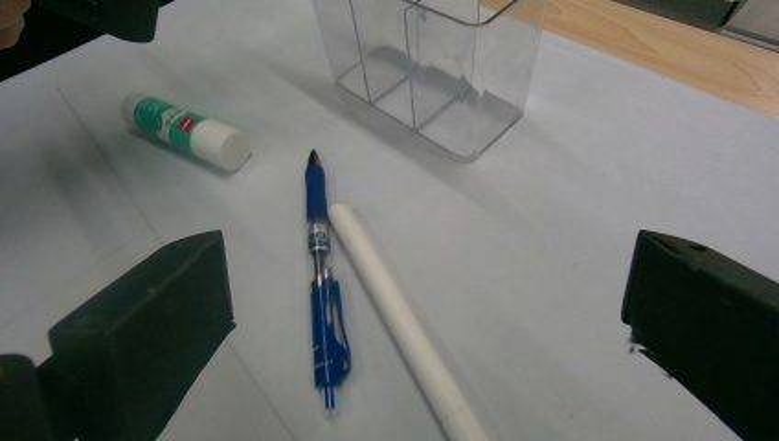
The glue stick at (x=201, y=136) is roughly 2.4 cm across.
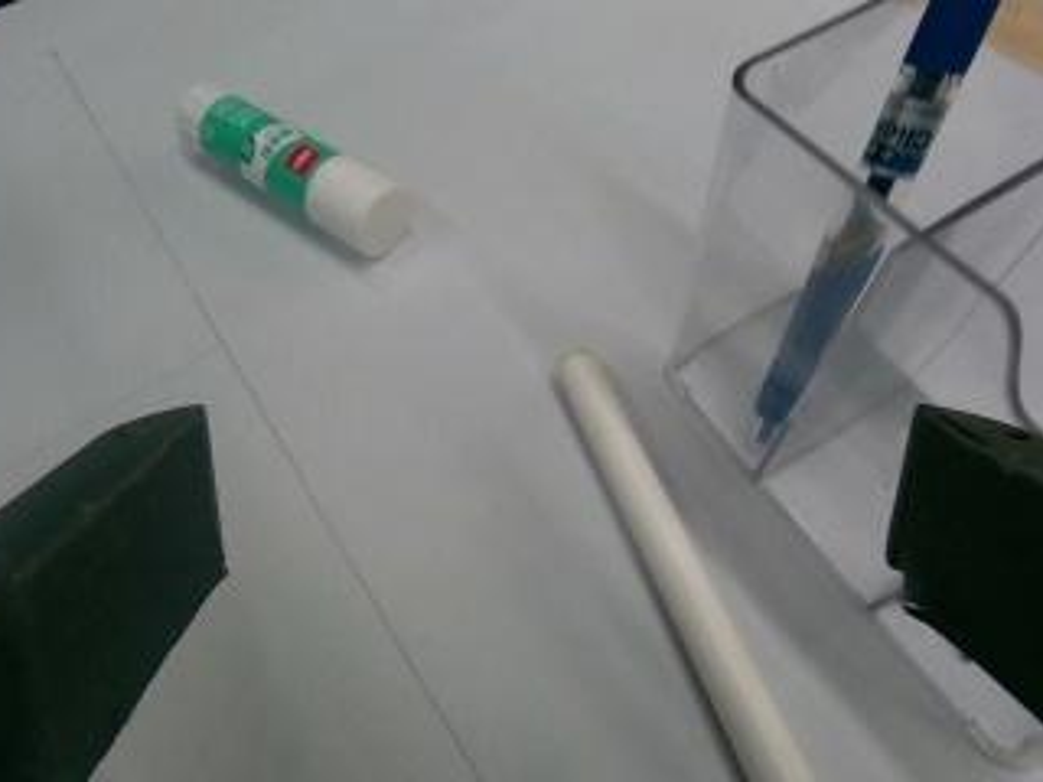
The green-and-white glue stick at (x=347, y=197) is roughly 2.3 cm across.
